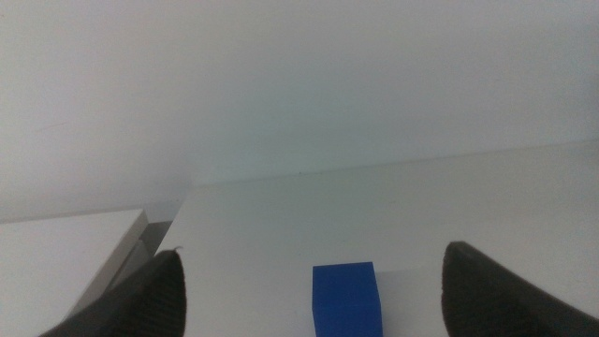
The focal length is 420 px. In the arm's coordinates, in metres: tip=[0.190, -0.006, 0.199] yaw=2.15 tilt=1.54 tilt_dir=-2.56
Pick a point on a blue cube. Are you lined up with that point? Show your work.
Blue cube: pixel (345, 299)
Where the gripper would land, going straight down: below the picture
Gap right in the picture ≈ 0.015 m
Gap up in the picture ≈ 0.153 m
Picture right, in the arm's axes = (cos(yaw), sin(yaw)) = (cos(2.15), sin(2.15)) = (-0.547, 0.837)
Picture up, in the arm's axes = (-sin(yaw), cos(yaw)) = (-0.837, -0.547)
Move = gap right × picture right + gap up × picture up = 0.015 × (-0.547, 0.837) + 0.153 × (-0.837, -0.547) = (-0.136, -0.071) m
New position = tip + move = (0.190, -0.006) + (-0.136, -0.071) = (0.054, -0.077) m
Distance to move = √((-0.136)² + (-0.071)²) = 0.153 m
Lined up (within 0.02 m)? 0.153 ≥ 0.02, so no
